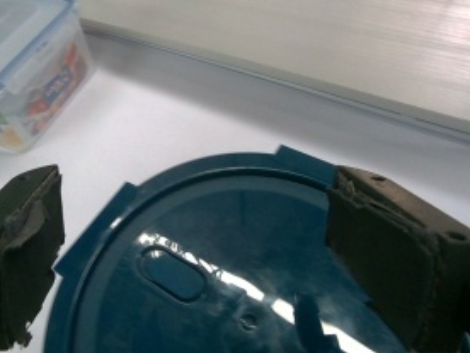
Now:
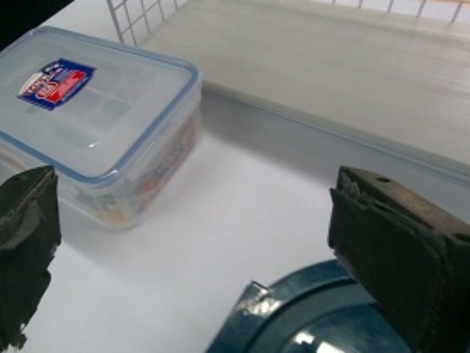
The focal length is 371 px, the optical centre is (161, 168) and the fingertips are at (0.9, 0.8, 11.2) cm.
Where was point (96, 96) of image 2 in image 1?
out of view
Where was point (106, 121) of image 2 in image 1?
out of view
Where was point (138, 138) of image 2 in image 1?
[16, 56]
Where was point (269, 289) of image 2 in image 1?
[141, 187]
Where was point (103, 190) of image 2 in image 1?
out of view
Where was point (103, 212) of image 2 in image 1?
out of view
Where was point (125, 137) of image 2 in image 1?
[4, 57]
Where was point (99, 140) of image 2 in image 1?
out of view
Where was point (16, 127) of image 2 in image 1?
out of view
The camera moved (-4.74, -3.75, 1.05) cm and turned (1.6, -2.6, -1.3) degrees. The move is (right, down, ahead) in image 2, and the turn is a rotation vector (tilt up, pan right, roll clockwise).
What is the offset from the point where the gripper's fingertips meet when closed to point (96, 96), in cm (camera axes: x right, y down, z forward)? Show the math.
Match in image 1: out of view, so can't triangulate
Estimated depth ≈ 26.2 cm
Right of the camera = (x − centre x) × depth / focal length = (96 − 161) × 26.2 / 371 = -4.6 cm
Down from the camera = (y − centre y) × depth / focal length = (96 − 168) × 26.2 / 371 = -5.1 cm
From the fingertips = (right, down, depth) − fingertips = (-4.6, -5.1, 26.2) − (0.9, 0.8, 11.2) = (-5.5, -5.9, 15.0) cm
Between the fingers? no
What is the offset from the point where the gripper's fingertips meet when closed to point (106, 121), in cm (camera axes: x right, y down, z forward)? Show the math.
Match in image 1: out of view, so can't triangulate
Estimated depth ≈ 24.5 cm
Right of the camera = (x − centre x) × depth / focal length = (106 − 161) × 24.5 / 371 = -3.6 cm
Down from the camera = (y − centre y) × depth / focal length = (121 − 168) × 24.5 / 371 = -3.1 cm
From the fingertips = (right, down, depth) − fingertips = (-3.6, -3.1, 24.5) − (0.9, 0.8, 11.2) = (-4.5, -3.9, 13.3) cm
Between the fingers? no
